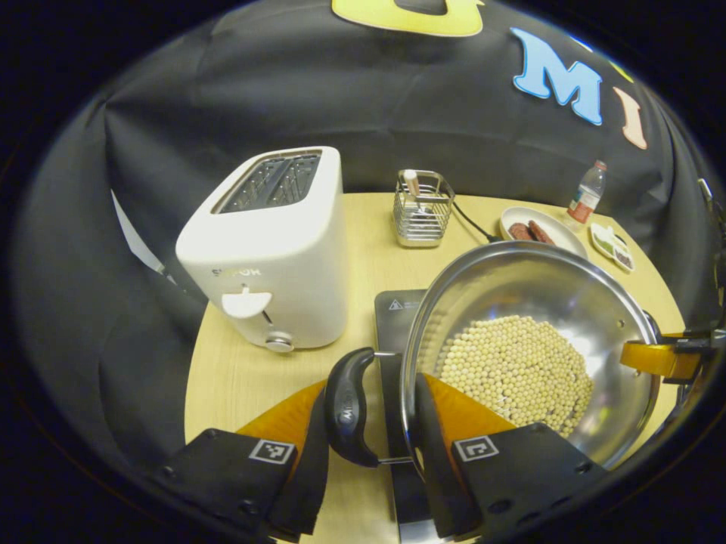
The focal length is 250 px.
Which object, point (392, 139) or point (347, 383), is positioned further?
point (392, 139)

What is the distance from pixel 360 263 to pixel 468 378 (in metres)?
0.24

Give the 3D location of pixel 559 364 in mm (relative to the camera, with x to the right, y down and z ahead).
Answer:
(207, 111, 174)

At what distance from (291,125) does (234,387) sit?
1.586 feet

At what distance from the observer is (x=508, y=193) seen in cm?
51.7

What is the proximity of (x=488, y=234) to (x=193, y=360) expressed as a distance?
0.51m

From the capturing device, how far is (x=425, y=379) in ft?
0.42

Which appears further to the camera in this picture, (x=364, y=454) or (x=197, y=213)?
(x=197, y=213)

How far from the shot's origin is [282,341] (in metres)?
0.22

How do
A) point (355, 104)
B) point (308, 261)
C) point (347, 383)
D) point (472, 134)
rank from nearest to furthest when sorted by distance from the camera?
point (347, 383), point (308, 261), point (355, 104), point (472, 134)

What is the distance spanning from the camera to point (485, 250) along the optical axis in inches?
7.66

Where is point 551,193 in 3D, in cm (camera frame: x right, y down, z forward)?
(54.1, -26.0, 50.4)

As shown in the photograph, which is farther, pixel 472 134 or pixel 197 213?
pixel 472 134

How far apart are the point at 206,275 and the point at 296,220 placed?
0.256 feet

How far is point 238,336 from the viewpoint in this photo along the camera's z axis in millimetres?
273

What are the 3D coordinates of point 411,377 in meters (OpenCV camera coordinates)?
(0.027, 0.067, 0.122)

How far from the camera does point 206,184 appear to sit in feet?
1.39

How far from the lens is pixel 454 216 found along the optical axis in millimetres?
450

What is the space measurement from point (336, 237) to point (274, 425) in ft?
0.53

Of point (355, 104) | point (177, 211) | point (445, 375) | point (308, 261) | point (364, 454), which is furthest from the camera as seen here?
point (177, 211)

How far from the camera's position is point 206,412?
0.642 feet

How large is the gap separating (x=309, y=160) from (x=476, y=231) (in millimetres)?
329

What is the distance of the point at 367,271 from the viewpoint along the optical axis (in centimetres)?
34.9
